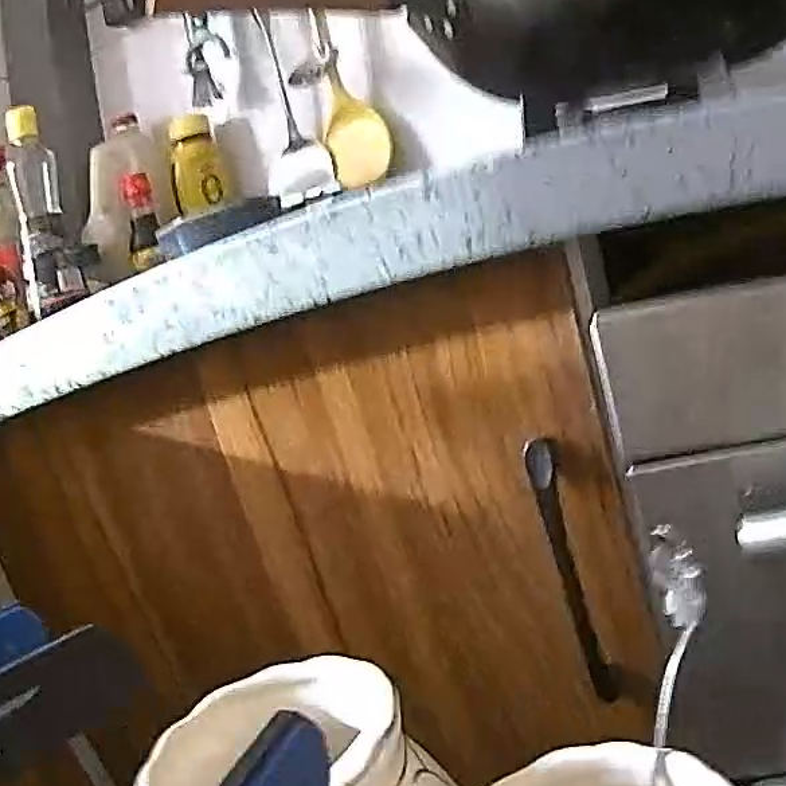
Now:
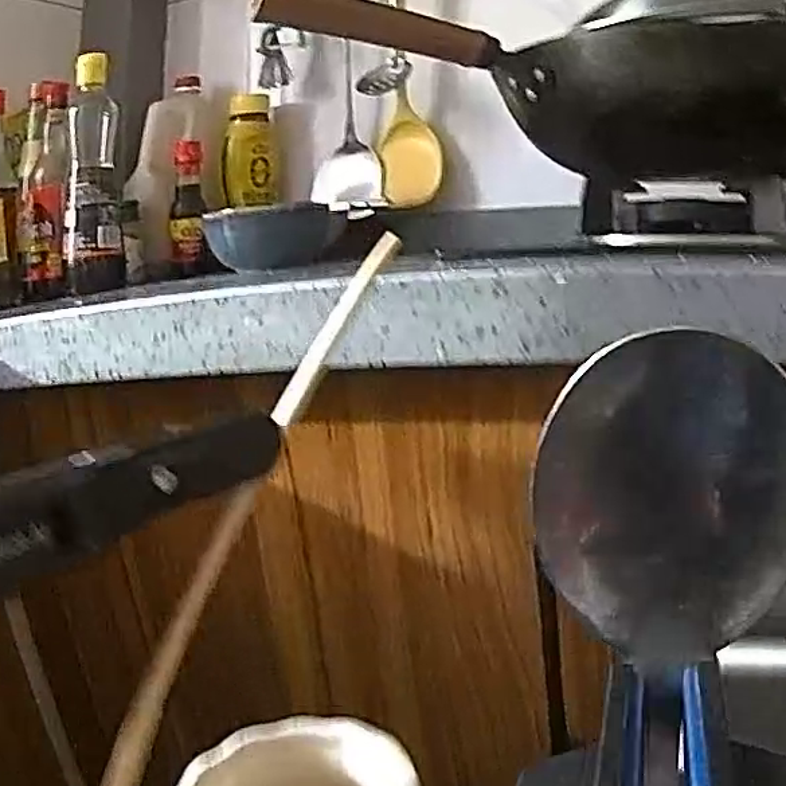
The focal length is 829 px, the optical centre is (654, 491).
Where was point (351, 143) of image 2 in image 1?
[296, 140]
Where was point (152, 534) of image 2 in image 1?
[146, 543]
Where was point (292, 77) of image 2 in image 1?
[225, 91]
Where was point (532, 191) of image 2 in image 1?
[483, 143]
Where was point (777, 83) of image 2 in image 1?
out of view
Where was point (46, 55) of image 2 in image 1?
out of view
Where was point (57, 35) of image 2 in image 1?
out of view
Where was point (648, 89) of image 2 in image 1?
out of view
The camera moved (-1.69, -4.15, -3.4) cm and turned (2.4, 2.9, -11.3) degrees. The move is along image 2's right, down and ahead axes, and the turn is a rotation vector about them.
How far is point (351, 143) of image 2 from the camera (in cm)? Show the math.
In image 1: (296, 140)
Lens distortion: too large to triangulate
Estimated depth ~ 88.6 cm
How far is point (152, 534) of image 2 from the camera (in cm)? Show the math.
In image 1: (146, 543)
Lens distortion: too large to triangulate
Estimated depth ~ 46.2 cm
